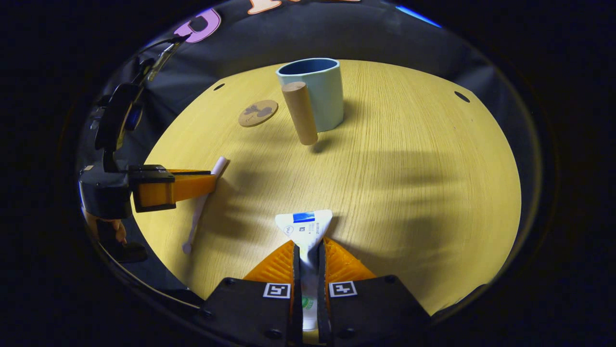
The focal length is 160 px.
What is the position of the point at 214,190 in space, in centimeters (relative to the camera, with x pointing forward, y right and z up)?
(19.3, -13.7, -2.1)

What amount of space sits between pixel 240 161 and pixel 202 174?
60mm

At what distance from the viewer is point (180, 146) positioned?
28.5 centimetres

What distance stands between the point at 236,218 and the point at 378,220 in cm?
16.0

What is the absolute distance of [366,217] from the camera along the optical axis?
13.8cm

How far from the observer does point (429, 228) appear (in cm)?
11.5

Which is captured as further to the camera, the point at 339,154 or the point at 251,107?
the point at 251,107

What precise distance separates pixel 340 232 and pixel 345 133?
5.32 inches

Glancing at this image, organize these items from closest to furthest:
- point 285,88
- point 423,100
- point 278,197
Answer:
1. point 285,88
2. point 278,197
3. point 423,100

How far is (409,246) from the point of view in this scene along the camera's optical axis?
11.3 centimetres

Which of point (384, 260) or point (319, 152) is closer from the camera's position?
point (384, 260)

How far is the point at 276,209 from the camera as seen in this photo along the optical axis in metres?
0.163

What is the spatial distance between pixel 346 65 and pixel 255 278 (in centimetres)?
49.3

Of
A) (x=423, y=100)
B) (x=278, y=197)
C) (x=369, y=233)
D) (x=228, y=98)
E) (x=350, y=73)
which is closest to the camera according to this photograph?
(x=369, y=233)

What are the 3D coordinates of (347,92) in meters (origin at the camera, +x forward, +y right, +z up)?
(0.233, 0.070, 0.173)

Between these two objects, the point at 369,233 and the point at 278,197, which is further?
the point at 278,197

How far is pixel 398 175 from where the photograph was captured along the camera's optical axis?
0.149 m

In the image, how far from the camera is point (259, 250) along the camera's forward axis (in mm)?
145

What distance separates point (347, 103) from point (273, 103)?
135mm

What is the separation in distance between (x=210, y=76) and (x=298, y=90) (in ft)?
2.555

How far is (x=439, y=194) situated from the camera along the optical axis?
12.6cm

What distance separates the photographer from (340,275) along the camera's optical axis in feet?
0.255

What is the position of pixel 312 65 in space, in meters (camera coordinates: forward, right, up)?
(0.156, 0.004, 0.172)
